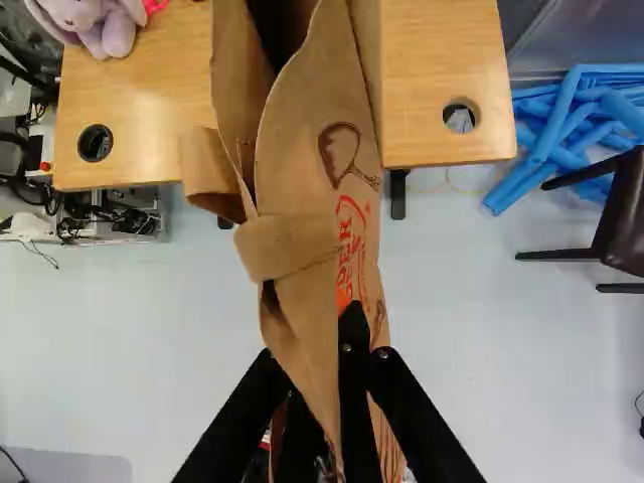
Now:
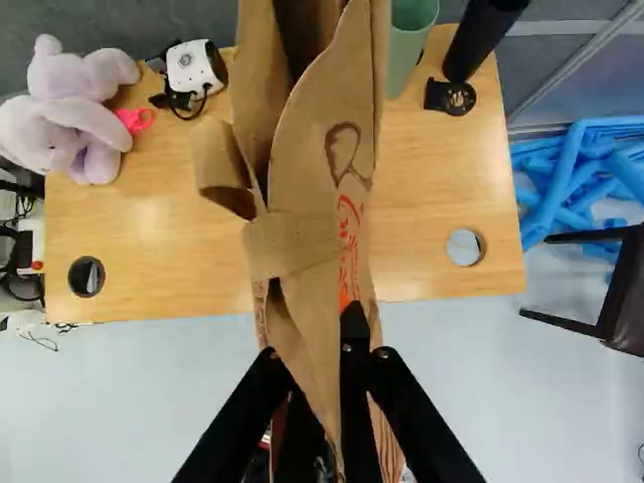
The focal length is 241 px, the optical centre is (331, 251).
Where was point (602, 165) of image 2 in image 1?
[597, 107]
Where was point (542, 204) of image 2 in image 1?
[539, 142]
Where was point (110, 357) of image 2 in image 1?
[109, 293]
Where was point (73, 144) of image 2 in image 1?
[97, 5]
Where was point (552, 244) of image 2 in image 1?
[549, 189]
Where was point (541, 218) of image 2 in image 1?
[538, 153]
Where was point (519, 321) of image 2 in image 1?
[515, 265]
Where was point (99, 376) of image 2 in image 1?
[97, 312]
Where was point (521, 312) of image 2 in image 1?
[517, 256]
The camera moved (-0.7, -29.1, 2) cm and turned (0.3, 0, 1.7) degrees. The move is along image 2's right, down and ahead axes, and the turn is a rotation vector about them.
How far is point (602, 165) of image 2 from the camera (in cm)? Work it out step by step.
In image 1: (597, 107)
Lens distortion: too large to triangulate
Depth by eye ≈ 97.5 cm
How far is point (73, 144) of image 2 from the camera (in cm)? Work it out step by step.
In image 1: (97, 5)
Lens distortion: too large to triangulate
Depth by eye ≈ 44.6 cm
